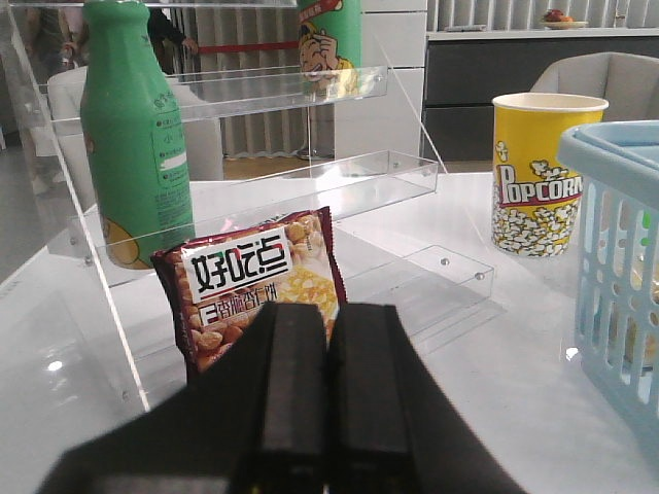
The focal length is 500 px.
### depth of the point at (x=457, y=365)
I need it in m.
0.419 m.

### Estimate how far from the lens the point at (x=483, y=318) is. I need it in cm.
48.5 cm.

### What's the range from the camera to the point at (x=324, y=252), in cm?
40.2 cm.

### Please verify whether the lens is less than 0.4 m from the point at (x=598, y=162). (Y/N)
Y.

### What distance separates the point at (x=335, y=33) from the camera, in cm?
50.0 cm.

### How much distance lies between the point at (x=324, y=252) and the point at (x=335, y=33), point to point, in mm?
233 mm.

